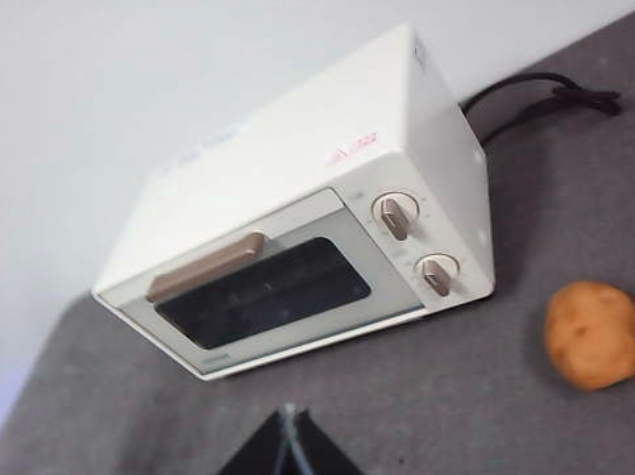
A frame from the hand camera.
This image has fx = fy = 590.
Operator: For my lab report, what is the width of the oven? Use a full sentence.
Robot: The real width of the oven is roughly 25.6 cm.
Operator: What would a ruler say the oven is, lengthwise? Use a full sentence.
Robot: A ruler laid along the oven would read about 41.3 cm.
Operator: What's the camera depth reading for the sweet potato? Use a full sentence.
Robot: The sweet potato is at a depth of 42.1 cm.
